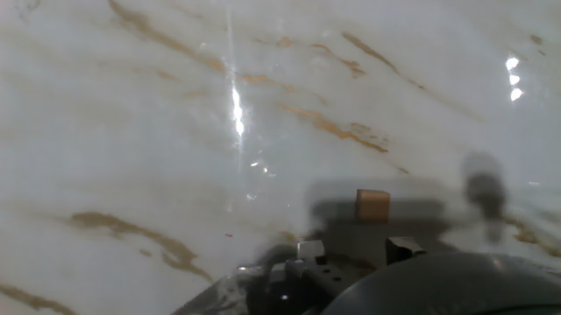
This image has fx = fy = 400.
How far are the spot at [25, 170] and the block at [372, 204] from each other, in cm?
24.8 cm
How far are the spot at [181, 209] and the spot at [127, 149] from each other, in cm?
5.9 cm
From where this photo was taken, how far away is the spot at [166, 199], in cm?
28.8 cm
In this photo, does the block at [372, 204] lie less than 50 cm from the point the shot was taken from?
Yep
Distance, the spot at [166, 199] to the spot at [372, 94], in cm?
16.9 cm
depth of the spot at [372, 94]
(Unit: cm)
29.2 cm
